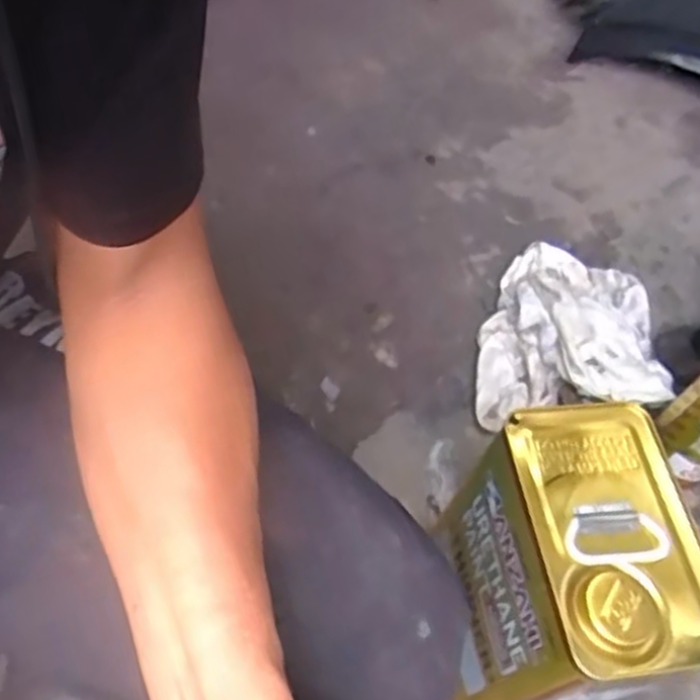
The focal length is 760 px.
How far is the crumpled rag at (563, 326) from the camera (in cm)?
84.2
